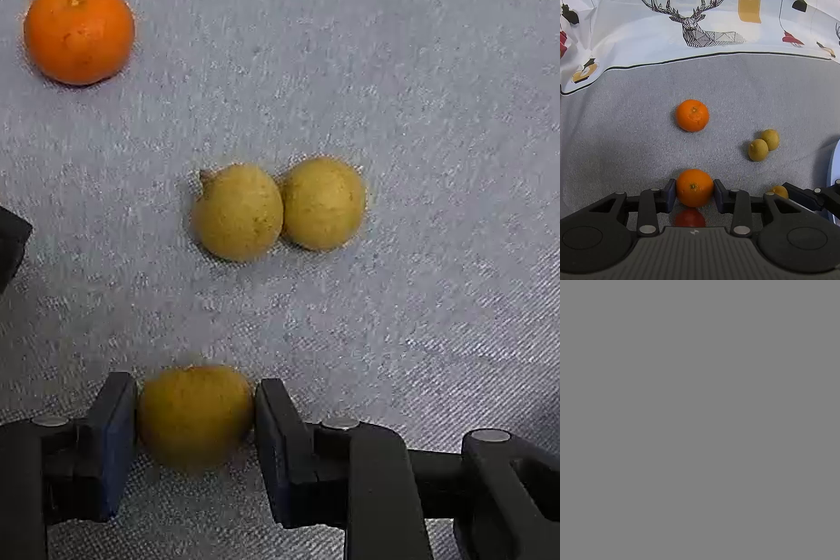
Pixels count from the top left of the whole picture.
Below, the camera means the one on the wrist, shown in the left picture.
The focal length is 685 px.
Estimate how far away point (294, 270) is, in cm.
19.8
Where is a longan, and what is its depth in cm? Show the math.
Location: (195, 416)
Edges: (195, 366), (195, 472)
Apparent span = 472 - 366 = 106 px
Real span ≈ 2.3 cm
Depth = focal length · real span / apparent span = 685 · 2.3 / 106 = 14.9 cm
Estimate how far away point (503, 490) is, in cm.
7.3
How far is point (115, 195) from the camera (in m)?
0.210
